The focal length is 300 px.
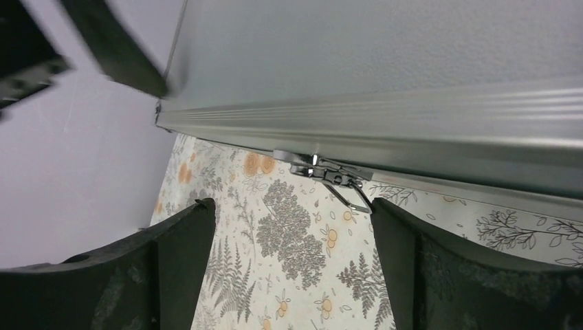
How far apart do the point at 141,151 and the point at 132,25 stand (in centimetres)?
29.9

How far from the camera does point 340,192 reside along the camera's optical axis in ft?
0.883

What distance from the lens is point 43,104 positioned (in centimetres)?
62.9

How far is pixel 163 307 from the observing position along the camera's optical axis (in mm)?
91

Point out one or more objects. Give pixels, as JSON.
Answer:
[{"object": "latch", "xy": [320, 174]}]

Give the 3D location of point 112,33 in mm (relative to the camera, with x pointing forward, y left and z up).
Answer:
(145, 90, 67)

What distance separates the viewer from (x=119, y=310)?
0.227 ft

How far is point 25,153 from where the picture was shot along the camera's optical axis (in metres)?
0.642

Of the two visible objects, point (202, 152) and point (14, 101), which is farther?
point (202, 152)

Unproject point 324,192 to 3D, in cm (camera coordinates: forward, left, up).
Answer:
(28.7, -2.9, -2.4)

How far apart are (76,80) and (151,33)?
7.63 inches

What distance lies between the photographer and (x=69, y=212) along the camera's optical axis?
2.384 feet

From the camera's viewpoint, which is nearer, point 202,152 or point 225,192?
point 225,192

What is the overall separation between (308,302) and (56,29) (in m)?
0.721

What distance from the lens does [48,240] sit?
724mm

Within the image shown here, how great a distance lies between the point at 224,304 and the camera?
0.390 m

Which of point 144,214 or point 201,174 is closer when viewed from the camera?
point 201,174

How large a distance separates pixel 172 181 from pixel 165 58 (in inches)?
11.99
